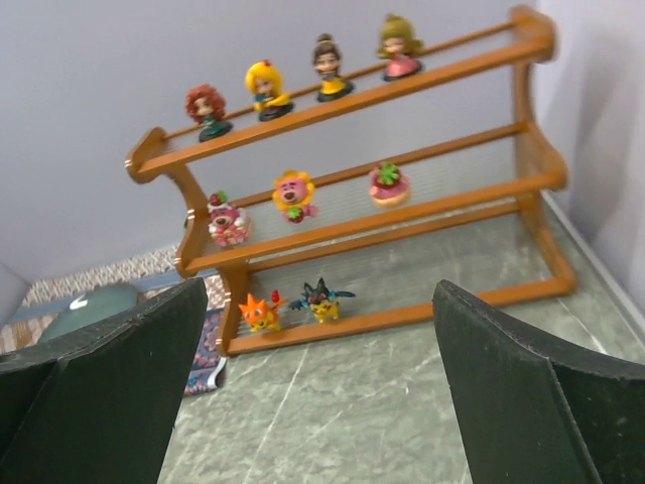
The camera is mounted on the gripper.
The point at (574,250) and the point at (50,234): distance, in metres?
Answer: about 1.037 m
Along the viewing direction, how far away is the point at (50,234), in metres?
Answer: about 0.891 m
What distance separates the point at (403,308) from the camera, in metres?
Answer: about 0.541 m
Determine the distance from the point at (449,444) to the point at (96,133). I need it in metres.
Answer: about 0.774 m
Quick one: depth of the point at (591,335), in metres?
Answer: about 0.453 m
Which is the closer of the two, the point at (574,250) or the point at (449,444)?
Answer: the point at (449,444)
